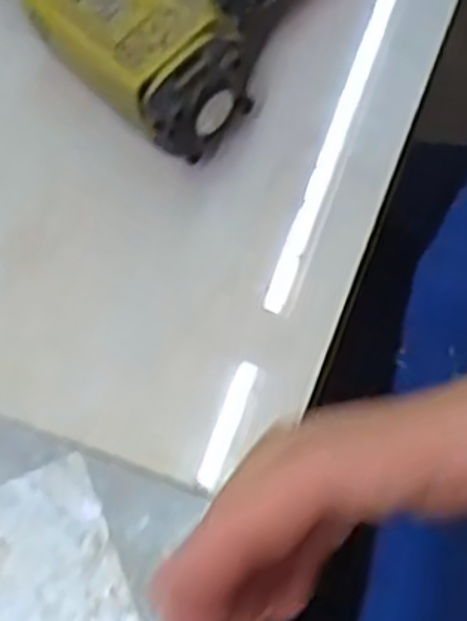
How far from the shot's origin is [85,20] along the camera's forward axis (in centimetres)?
38.1

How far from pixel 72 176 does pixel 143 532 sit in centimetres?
14.6

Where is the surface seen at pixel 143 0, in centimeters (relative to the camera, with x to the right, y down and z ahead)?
(-3.6, -12.5, 38.3)

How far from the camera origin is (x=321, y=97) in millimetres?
414

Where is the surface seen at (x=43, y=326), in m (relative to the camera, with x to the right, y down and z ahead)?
(-0.074, 0.005, 0.392)

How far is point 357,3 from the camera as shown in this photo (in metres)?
0.422

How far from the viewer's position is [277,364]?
373 mm

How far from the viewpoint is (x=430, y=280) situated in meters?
0.459

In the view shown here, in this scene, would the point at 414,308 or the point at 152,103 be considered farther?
the point at 414,308

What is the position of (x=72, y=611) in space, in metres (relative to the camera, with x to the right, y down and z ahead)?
(-0.056, 0.105, 0.360)

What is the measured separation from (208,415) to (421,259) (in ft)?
0.492

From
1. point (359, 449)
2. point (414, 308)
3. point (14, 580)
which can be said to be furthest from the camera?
point (414, 308)

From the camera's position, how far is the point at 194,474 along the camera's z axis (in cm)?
36.7

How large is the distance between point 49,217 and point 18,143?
0.123 feet

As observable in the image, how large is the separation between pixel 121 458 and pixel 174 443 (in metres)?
0.021

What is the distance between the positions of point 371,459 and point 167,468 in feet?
0.492

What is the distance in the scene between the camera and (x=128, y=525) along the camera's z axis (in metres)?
0.365

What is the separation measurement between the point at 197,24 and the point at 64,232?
0.329 feet

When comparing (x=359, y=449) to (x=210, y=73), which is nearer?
(x=359, y=449)

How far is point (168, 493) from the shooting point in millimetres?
366

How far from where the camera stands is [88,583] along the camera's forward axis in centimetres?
36.2

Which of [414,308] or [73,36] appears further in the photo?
[414,308]

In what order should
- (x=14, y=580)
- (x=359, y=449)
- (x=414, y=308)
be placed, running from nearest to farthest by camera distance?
(x=359, y=449), (x=14, y=580), (x=414, y=308)
